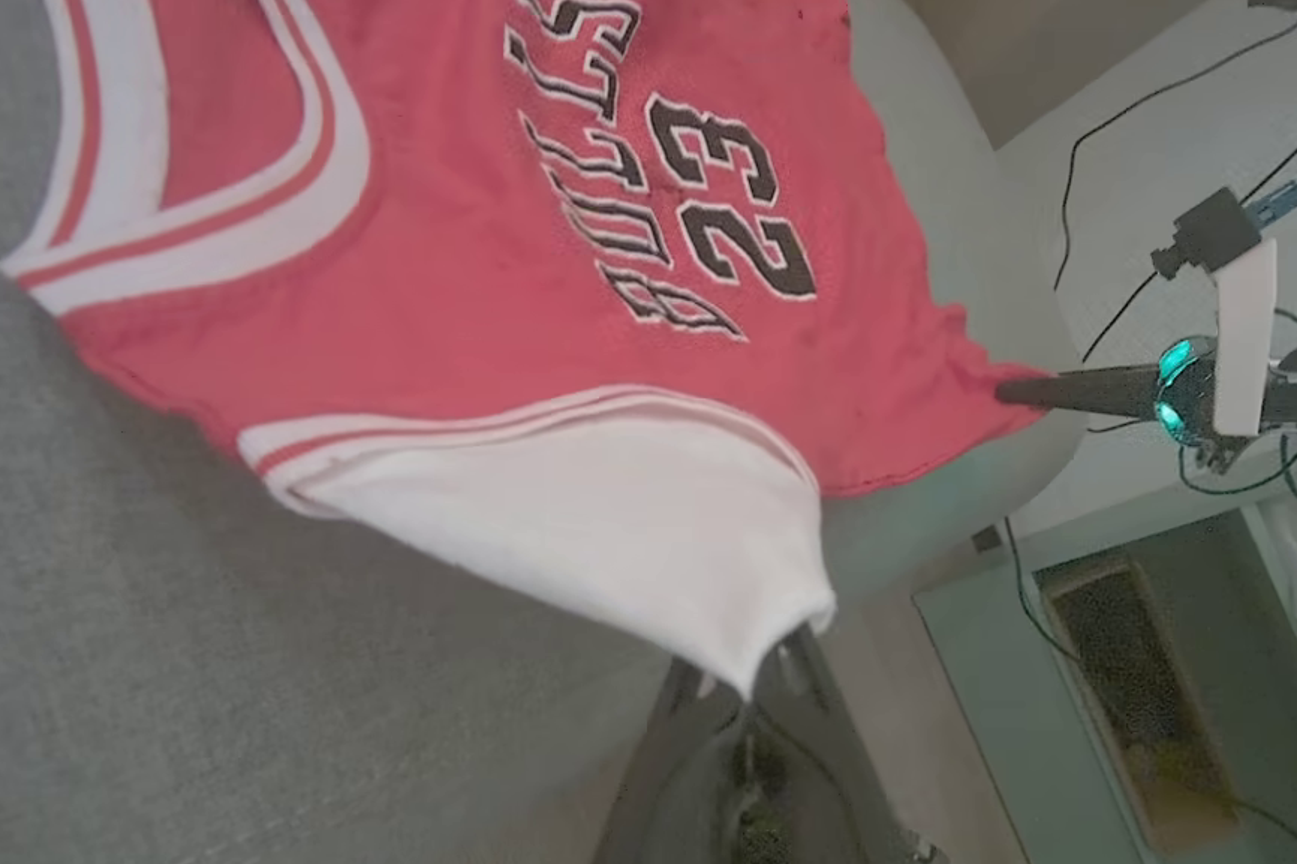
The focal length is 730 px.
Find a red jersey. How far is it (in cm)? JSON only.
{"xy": [459, 328], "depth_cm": 19.5}
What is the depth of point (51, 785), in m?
0.14
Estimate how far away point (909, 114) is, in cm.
56.8
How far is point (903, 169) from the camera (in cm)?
51.4
